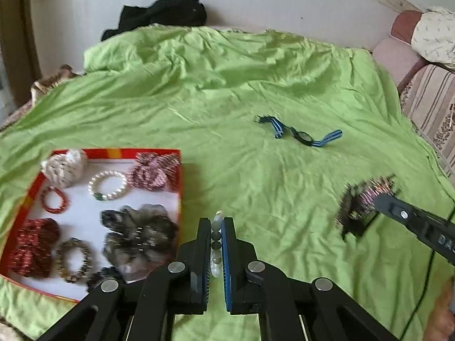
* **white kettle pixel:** no white kettle in this image
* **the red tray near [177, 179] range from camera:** 328mm
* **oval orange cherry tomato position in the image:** no oval orange cherry tomato in view
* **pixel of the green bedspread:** [253, 102]
